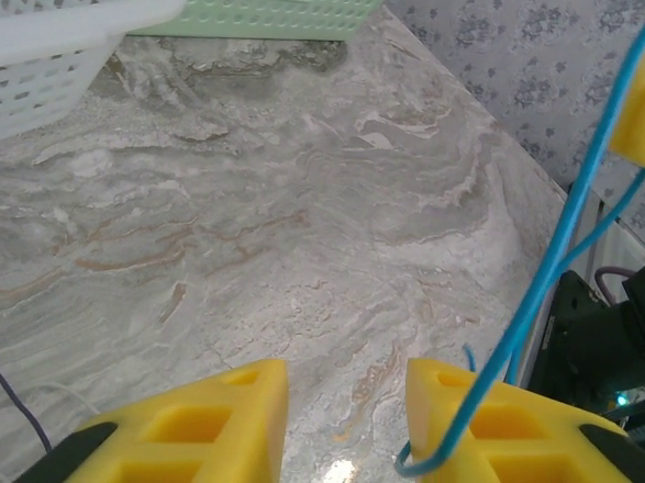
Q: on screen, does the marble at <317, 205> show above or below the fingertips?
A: above
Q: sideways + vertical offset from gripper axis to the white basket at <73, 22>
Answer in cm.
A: left 9.6 / up 7.0
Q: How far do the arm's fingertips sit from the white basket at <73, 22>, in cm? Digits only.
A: 15.2
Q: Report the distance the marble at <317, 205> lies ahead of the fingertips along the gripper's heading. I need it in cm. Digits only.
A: 21.7
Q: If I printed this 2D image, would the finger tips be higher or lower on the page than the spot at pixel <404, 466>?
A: higher
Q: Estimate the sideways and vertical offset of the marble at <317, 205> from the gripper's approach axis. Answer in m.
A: left 0.021 / down 0.053
